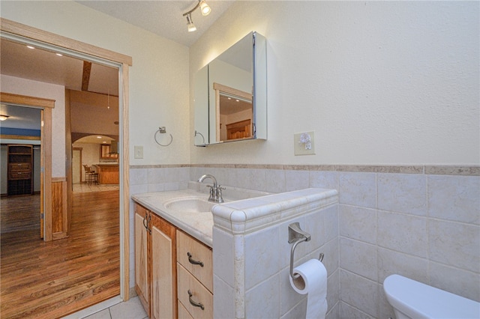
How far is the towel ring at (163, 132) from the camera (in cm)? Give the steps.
Edges: (163, 126), (163, 146)
True size ≈ 20.3 cm
Size in pixels = 146 - 126 = 20 px
Focal length ≈ 200 px
Depth = focal length × true size / size in pixels = 200 × 20.3 / 20 = 203.0 cm
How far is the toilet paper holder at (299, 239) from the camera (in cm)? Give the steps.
Edges: (295, 222), (295, 279)
True size ≈ 21.0 cm
Size in pixels = 279 - 222 = 57 px
Depth = focal length × true size / size in pixels = 200 × 21.0 / 57 = 73.7 cm
